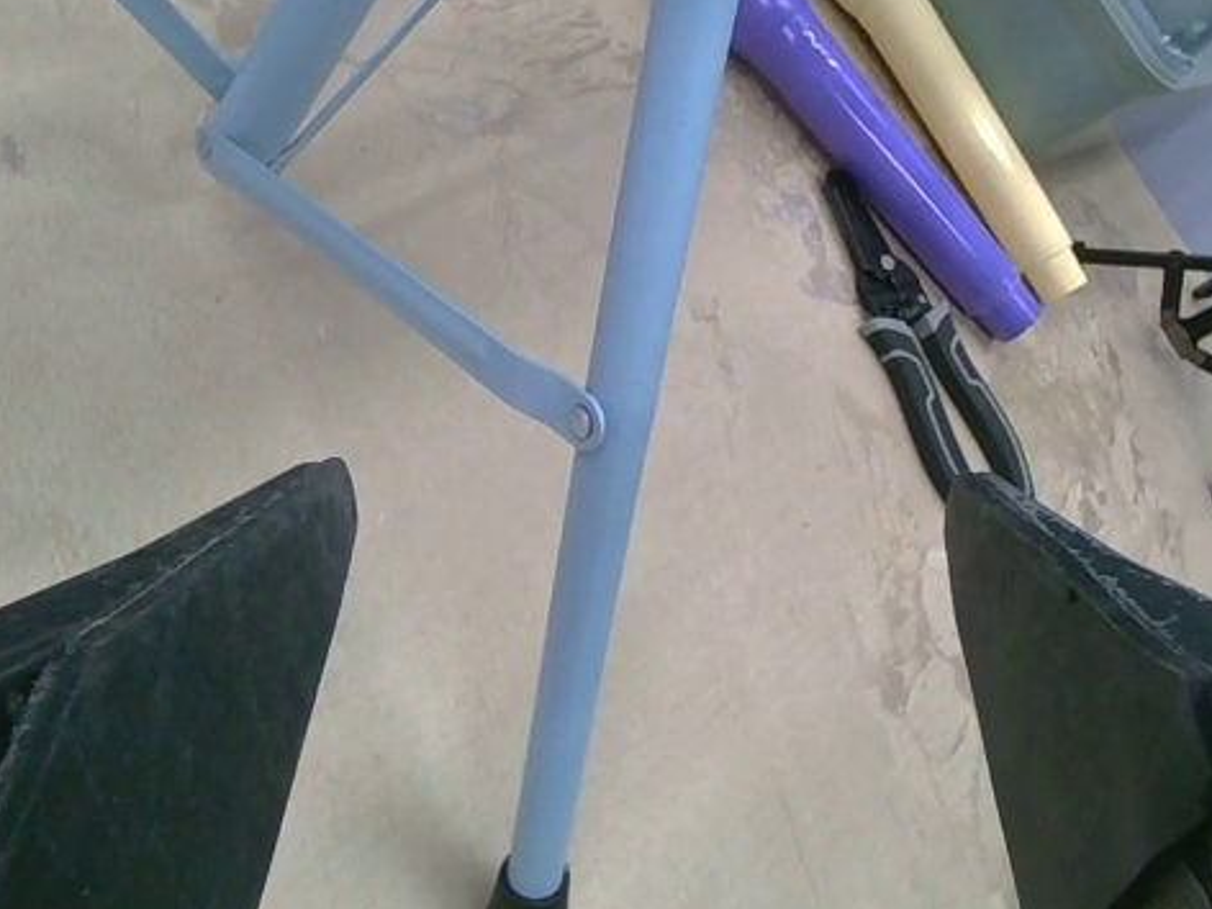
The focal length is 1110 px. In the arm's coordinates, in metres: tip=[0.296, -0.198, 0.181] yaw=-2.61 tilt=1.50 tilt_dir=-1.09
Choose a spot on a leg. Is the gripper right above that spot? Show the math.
Leg: pixel (668, 155)
Where the gripper would land: (272, 766)
Error right in the image ~ -0.001 m
Error up in the image ~ 0.060 m
Image right, in the arm's axes = (cos(yaw), sin(yaw)) = (cos(-2.61), sin(-2.61)) = (-0.862, -0.507)
Image up, in the arm's axes = (-sin(yaw), cos(yaw)) = (0.507, -0.862)
Move = error right * image right + error up * image up = -0.001 * (-0.862, -0.507) + 0.060 * (0.507, -0.862) = (0.031, -0.051) m
Target = tip + move = (0.296, -0.198) + (0.031, -0.051) = (0.327, -0.249) m
Distance to move = sqrt(0.031**2 + (-0.051)**2) = 0.060 m
Lined up (within 0.02 m)? 0.060 >= 0.02, so no
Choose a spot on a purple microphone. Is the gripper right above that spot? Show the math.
Purple microphone: pixel (789, 47)
Where the gripper would land: (272, 766)
Error right in the image ~ 0.142 m
Error up in the image ~ 0.315 m
Image right, in the arm's axes = (cos(yaw), sin(yaw)) = (cos(-2.61), sin(-2.61)) = (-0.862, -0.507)
Image up, in the arm's axes = (-sin(yaw), cos(yaw)) = (0.507, -0.862)
Move = error right * image right + error up * image up = 0.142 * (-0.862, -0.507) + 0.315 * (0.507, -0.862) = (0.037, -0.344) m
Target = tip + move = (0.296, -0.198) + (0.037, -0.344) = (0.333, -0.542) m
Distance to move = sqrt(0.037**2 + (-0.344)**2) = 0.346 m
Lined up (within 0.02 m)? 0.346 >= 0.02, so no
